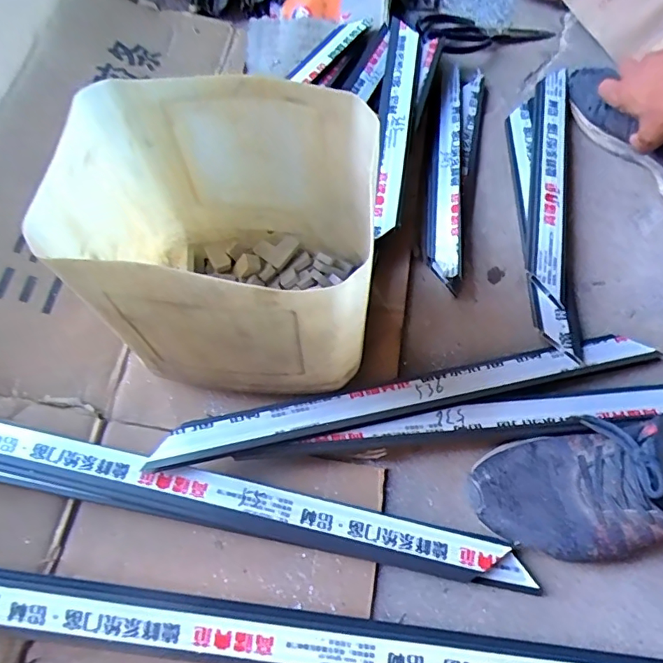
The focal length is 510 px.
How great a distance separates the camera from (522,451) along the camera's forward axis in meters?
0.478

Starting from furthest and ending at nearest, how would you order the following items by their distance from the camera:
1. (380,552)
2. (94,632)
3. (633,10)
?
(633,10), (380,552), (94,632)

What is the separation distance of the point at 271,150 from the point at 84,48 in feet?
1.231

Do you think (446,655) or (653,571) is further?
(653,571)

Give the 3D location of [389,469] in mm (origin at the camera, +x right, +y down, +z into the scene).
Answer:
(57, 136, 498)

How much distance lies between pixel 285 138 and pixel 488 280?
288mm

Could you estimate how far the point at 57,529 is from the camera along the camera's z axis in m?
0.464

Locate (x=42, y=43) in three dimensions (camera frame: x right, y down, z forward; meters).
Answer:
(-0.330, -0.330, 0.580)

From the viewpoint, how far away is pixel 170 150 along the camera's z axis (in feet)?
1.457

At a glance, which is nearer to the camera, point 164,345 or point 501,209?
point 164,345

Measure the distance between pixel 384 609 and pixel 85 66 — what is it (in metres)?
0.715

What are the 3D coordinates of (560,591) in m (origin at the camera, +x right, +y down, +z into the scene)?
(0.208, 0.236, 0.460)

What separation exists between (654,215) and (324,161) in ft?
1.443

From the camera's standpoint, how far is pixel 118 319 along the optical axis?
36.9 centimetres

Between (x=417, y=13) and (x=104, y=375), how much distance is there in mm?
669

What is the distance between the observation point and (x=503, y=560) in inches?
17.99

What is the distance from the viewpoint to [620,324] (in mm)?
560

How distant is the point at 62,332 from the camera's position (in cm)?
51.7

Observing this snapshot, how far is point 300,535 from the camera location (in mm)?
449

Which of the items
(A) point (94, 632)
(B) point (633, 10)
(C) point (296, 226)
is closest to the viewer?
(A) point (94, 632)

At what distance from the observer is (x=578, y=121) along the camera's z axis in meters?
0.666

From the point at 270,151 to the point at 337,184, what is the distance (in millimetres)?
66

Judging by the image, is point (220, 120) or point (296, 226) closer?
point (220, 120)
